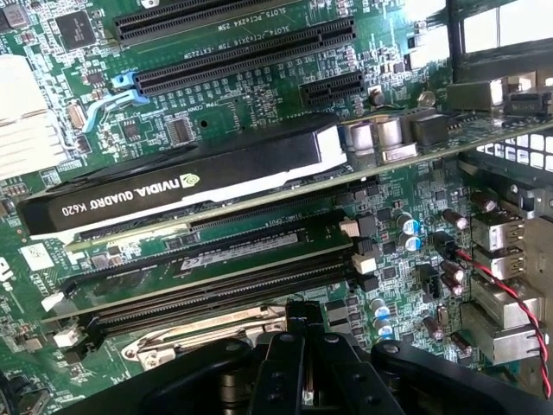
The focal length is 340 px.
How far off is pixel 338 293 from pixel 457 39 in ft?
0.432

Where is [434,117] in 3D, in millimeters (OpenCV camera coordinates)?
(43, -26, 93)

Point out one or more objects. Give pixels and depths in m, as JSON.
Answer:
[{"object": "graphics card", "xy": [181, 185], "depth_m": 0.087}, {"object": "motherboard", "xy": [258, 96], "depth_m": 0.148}]

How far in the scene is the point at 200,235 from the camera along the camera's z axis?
0.551 ft

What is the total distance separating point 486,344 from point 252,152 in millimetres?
166

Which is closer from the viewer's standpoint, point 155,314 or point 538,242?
point 538,242

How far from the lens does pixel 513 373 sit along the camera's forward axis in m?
0.198

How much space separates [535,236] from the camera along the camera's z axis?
153mm

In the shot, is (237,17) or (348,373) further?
(237,17)

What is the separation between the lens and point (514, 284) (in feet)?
0.543

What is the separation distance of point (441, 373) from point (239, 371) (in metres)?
0.054

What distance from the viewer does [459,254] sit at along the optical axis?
0.157 meters

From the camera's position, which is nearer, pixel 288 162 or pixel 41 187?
pixel 288 162

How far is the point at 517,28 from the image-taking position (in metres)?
0.113

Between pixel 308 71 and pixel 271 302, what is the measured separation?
11.7 centimetres

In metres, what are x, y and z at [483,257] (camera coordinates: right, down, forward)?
(0.105, 0.023, 0.171)

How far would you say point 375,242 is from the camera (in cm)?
17.1

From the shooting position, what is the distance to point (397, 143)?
0.095 m
